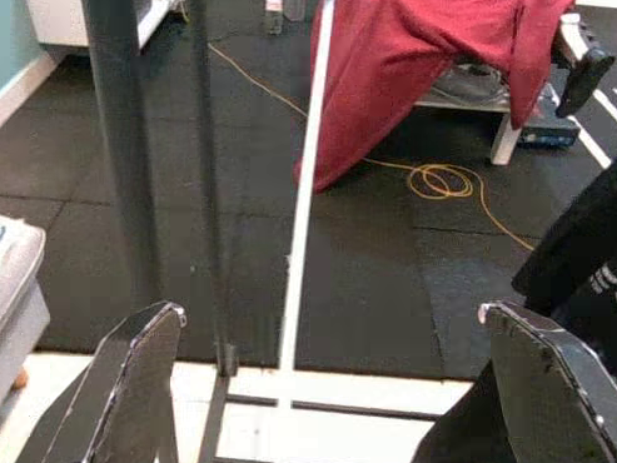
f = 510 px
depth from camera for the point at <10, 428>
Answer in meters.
Approx. 0.813m
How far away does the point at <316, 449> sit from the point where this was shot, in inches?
Approx. 33.5in
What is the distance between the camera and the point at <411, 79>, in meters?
Approx. 1.222m
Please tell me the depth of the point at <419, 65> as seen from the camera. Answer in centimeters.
Approx. 120.4cm
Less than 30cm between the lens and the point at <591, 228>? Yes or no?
No
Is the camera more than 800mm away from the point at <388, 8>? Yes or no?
Yes
